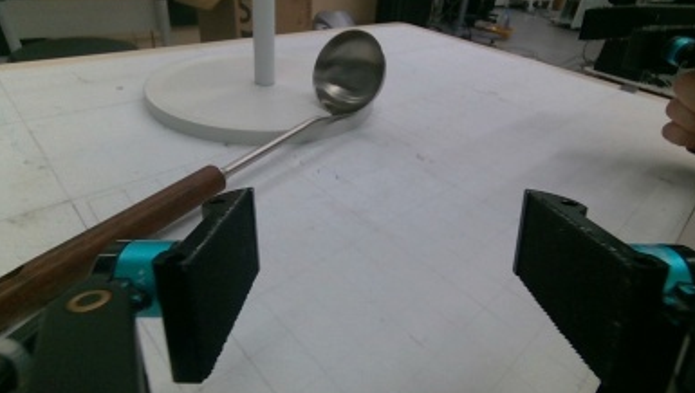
- the spot at pixel [181, 85] depth from viewpoint: 35.5cm.
- depth order the spot at pixel [17, 215] vs the spot at pixel [556, 85] - farther: The spot at pixel [556, 85].
- lens-to-spot at pixel [372, 123] distance: 35.0cm.
- point-to-point distance the spot at pixel [195, 181]–the spot at pixel [372, 123]: 18.0cm.
- distant one of the spot at pixel [278, 31], the spot at pixel [195, 181]: The spot at pixel [278, 31].
